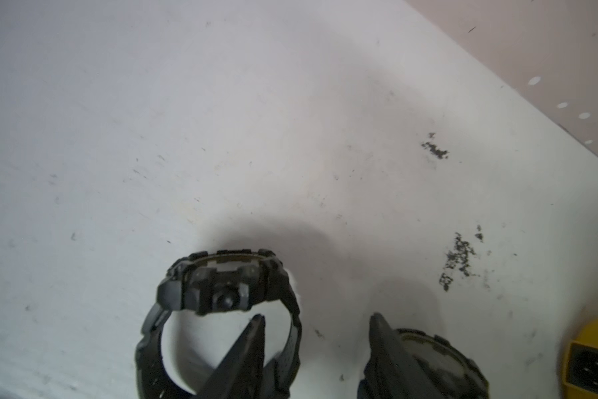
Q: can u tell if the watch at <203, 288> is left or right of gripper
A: Relative to the end effector, the watch at <203, 288> falls on the left.
